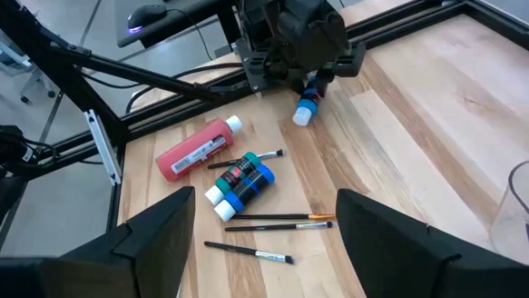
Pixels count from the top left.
The pale round cap at pixel (215,196) has a depth from the camera of 17.5 inches.
From the hand's current position, the pale round cap at pixel (215,196) is to the left.
